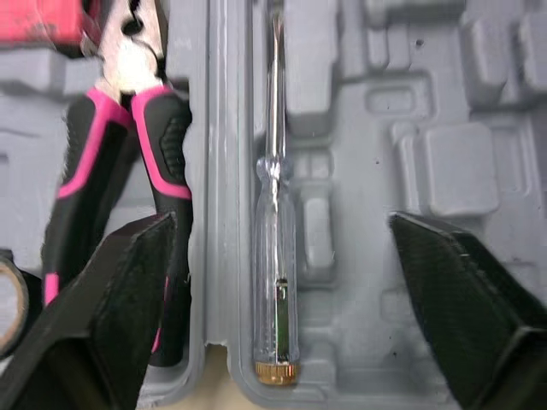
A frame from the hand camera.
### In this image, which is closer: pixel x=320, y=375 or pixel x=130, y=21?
Pixel x=320, y=375

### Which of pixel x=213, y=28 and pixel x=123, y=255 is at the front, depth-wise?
Pixel x=123, y=255

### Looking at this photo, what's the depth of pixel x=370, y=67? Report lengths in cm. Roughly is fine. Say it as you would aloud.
Twelve centimetres

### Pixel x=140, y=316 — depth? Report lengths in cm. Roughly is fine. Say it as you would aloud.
Seven centimetres

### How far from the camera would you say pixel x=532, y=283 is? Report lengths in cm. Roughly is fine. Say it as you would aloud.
Eleven centimetres

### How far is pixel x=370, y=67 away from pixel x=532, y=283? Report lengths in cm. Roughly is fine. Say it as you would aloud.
Nine centimetres

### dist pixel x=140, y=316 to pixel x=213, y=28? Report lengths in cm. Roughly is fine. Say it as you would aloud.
Ten centimetres

